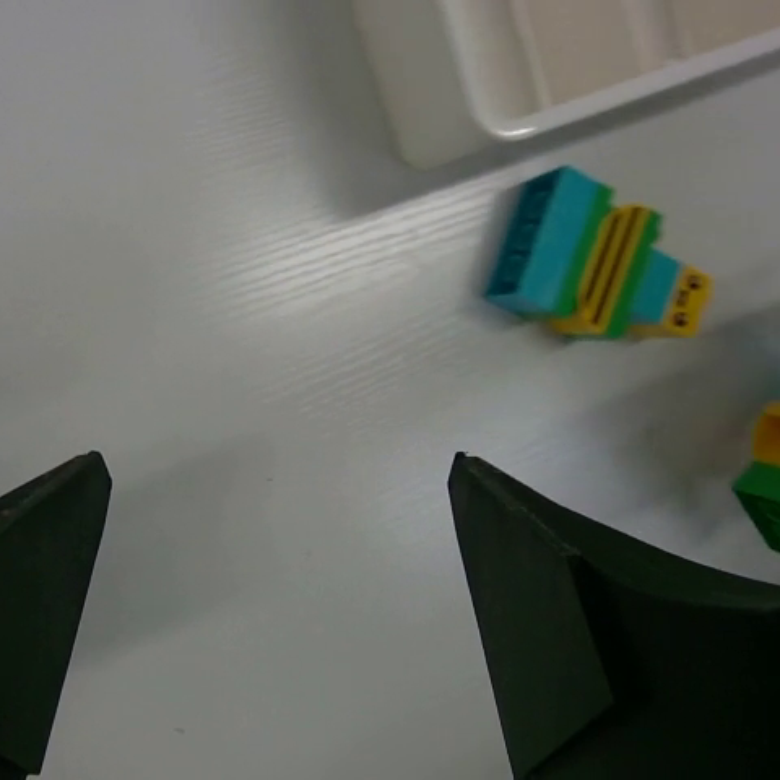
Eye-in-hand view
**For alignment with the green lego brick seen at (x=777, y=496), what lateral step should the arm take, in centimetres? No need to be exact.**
Best guess: 23 centimetres to the right.

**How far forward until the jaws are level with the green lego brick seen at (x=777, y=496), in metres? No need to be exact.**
Something like 0.07 metres.

